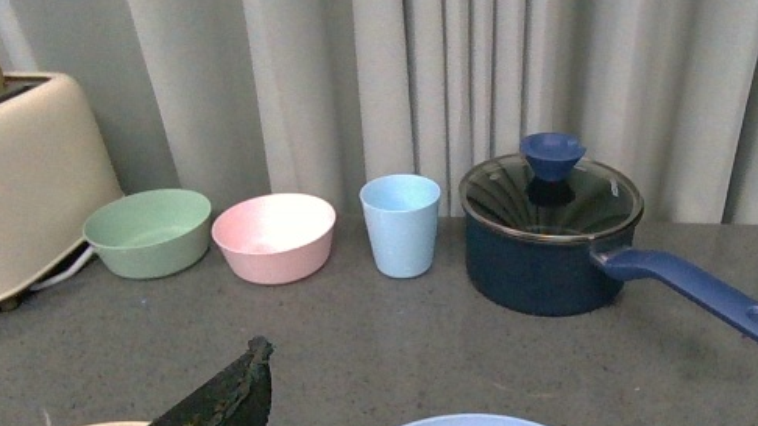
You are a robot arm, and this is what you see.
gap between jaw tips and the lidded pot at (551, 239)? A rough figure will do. 42 cm.
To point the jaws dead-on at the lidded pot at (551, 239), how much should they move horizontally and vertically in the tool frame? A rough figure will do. Right by 6 cm, down by 20 cm.
